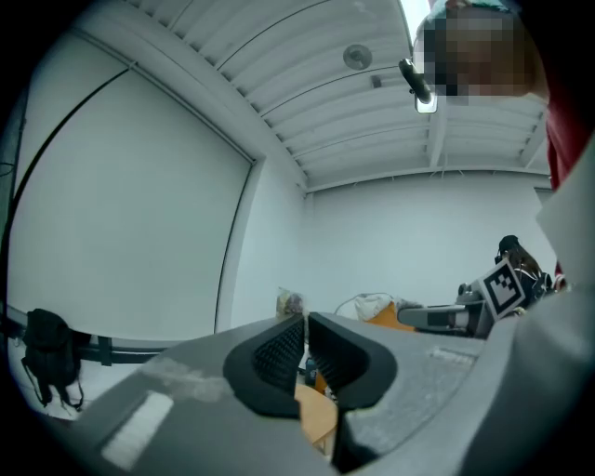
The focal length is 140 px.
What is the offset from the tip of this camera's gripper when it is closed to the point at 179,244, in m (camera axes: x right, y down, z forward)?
(-0.923, -0.017, 0.765)

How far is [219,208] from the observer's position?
1.210 m

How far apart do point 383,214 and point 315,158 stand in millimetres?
1242

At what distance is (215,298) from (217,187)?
3.395 ft

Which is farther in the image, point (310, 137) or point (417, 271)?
point (310, 137)

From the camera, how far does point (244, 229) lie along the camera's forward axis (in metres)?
1.241

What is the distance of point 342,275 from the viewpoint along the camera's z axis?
173.0cm

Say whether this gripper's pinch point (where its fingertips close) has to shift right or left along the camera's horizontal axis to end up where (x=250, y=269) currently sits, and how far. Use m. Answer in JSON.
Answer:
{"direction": "left", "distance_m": 0.462}

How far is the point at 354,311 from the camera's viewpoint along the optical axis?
1.148 m

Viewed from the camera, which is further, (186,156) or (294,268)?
(294,268)

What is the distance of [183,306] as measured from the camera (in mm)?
828

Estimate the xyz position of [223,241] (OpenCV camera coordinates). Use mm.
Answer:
(-723, 19, 1226)

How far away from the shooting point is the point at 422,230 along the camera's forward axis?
1429mm

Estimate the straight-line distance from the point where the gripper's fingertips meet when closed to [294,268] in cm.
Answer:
178.4

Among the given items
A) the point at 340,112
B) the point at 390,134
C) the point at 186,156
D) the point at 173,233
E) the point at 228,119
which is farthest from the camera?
the point at 390,134

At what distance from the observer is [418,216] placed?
4.892 ft

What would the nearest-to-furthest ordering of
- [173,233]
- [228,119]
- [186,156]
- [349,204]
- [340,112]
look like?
[173,233] < [186,156] < [228,119] < [340,112] < [349,204]

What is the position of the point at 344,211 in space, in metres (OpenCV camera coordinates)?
(0.653, -0.411, 1.998)

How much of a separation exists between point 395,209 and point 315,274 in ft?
4.636

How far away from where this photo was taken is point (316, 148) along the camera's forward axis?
5.563 ft

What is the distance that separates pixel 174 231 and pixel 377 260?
2.068 meters

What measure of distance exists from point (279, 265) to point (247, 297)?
21.29 inches

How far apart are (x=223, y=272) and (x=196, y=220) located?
52.1 centimetres

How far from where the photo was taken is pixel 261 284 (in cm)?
132.6

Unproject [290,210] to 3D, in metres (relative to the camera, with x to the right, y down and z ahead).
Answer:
(-0.135, -0.399, 1.918)

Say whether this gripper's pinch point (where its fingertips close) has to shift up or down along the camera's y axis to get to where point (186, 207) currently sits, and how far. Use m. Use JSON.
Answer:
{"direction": "up", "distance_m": 0.307}

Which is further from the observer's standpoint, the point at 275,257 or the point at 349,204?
the point at 349,204
